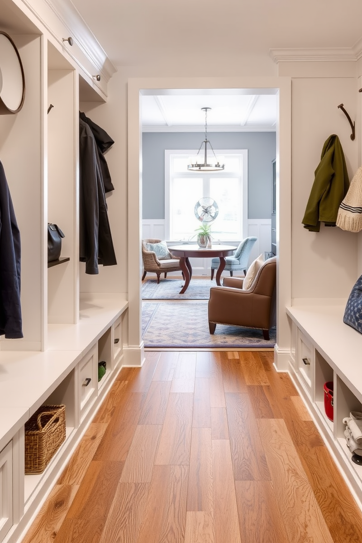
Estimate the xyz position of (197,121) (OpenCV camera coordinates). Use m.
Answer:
(0.27, -2.44, 7.63)

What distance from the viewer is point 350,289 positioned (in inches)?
143

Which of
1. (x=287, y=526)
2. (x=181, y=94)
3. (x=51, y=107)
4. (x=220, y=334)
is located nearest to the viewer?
(x=287, y=526)

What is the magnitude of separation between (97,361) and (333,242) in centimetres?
196

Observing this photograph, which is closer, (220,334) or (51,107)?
(51,107)

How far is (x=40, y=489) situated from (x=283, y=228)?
2430mm

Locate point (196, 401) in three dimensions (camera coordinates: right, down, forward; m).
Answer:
(0.10, 0.83, 3.08)

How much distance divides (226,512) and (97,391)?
1.28 meters

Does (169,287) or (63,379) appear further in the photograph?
(169,287)

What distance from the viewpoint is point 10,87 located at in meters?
2.26

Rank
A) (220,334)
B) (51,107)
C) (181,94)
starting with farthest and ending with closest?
(220,334), (181,94), (51,107)

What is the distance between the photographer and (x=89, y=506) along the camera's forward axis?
1.98 metres

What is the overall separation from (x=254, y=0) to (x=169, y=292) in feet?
15.4

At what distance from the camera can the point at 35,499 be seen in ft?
6.27

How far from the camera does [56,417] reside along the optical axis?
220cm

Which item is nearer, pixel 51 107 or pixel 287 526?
pixel 287 526

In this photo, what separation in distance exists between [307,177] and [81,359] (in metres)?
2.16

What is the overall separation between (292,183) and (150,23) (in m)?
1.52

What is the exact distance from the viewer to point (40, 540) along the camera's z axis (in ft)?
5.80

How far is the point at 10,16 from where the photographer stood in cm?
219

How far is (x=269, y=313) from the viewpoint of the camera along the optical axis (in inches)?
174

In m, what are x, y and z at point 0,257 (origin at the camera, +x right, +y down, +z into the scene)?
(-0.81, -0.06, 2.15)

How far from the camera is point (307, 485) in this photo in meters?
2.10
